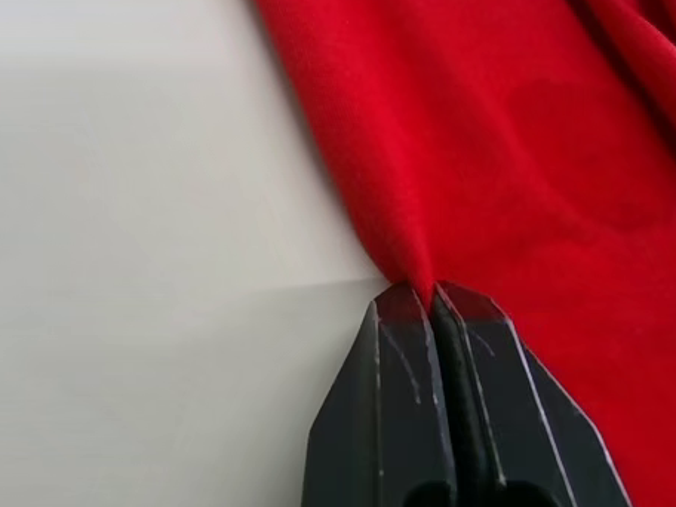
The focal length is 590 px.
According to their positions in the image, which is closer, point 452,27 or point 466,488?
point 466,488

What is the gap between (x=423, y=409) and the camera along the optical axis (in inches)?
2.45

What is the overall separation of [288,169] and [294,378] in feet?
0.133

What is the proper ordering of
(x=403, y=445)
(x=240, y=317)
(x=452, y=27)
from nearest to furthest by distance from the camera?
(x=403, y=445) → (x=240, y=317) → (x=452, y=27)

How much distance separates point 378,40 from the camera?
0.120 metres

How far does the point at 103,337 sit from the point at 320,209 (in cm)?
4.3

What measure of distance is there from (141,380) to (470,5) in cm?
11.3

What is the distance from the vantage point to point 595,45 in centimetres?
14.3

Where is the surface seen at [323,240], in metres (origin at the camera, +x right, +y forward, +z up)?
(-0.002, 0.107, 0.002)

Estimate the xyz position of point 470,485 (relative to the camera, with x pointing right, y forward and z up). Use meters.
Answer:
(0.014, 0.061, -0.024)

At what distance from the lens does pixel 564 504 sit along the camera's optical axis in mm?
54

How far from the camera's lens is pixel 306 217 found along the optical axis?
10.8 cm

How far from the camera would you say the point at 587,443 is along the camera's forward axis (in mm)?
60

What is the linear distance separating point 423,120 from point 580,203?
3.6 centimetres

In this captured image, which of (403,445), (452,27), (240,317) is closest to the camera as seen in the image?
(403,445)

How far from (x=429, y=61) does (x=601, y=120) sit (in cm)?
4.3

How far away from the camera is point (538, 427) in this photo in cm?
6.1

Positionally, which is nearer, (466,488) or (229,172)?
(466,488)

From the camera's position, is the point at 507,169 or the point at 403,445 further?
the point at 507,169

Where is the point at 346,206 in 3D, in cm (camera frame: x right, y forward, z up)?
(0.2, 10.6, 0.8)

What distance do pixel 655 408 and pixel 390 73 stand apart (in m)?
0.079

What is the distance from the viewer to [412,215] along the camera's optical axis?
3.90 inches

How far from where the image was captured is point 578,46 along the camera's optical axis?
0.142 metres
